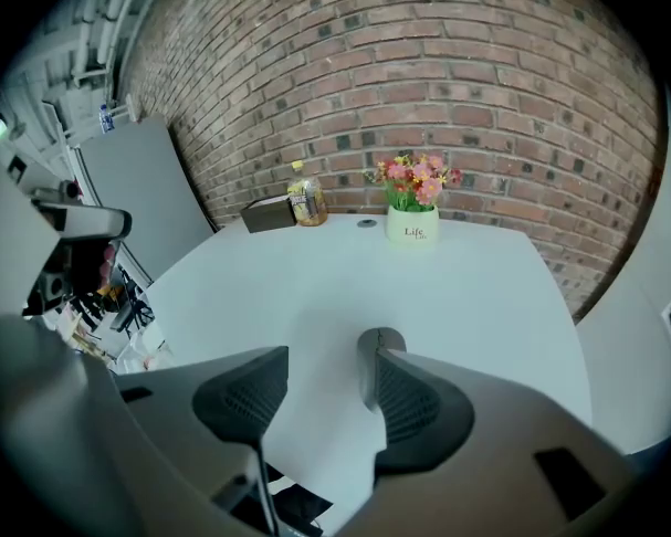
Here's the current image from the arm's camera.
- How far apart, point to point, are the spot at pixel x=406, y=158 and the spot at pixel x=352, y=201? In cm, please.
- 26.2 centimetres
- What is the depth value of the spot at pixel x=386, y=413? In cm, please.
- 7.9 centimetres
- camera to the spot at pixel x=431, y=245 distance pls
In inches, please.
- 14.1 inches
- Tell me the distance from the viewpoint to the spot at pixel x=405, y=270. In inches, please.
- 12.3 inches
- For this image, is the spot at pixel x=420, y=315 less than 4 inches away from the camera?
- nope
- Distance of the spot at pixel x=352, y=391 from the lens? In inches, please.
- 6.8 inches
